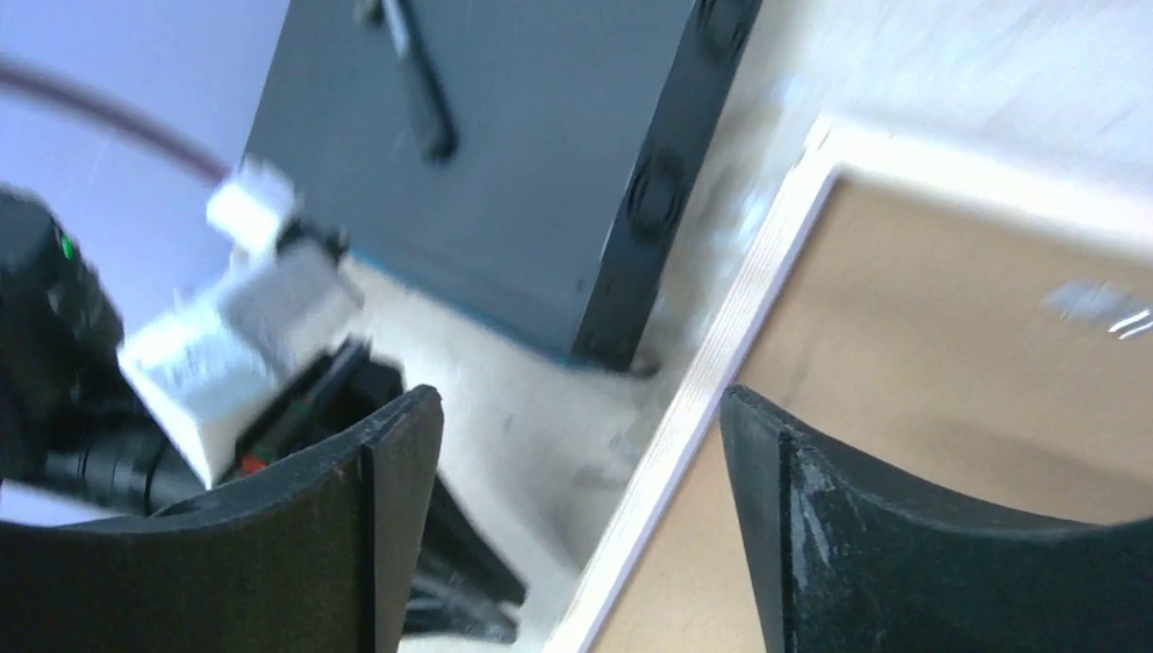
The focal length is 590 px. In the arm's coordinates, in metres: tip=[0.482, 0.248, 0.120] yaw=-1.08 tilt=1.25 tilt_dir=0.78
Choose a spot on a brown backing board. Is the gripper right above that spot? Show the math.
Brown backing board: pixel (914, 354)
Going straight down, the gripper lands at: (763, 428)
Gap right in the picture ≈ 0.056 m
Gap up in the picture ≈ 0.021 m
Picture right, in the arm's axes = (cos(yaw), sin(yaw)) = (cos(-1.08), sin(-1.08)) = (0.471, -0.882)
Picture up, in the arm's axes = (-sin(yaw), cos(yaw)) = (0.882, 0.471)
Move = gap right × picture right + gap up × picture up = 0.056 × (0.471, -0.882) + 0.021 × (0.882, 0.471) = (0.045, -0.040) m
Goal = tip + move = (0.482, 0.248) + (0.045, -0.040) = (0.527, 0.208) m
Distance to move = √(0.045² + (-0.040)²) = 0.060 m
Lined up (within 0.02 m)? 0.060 ≥ 0.02, so no
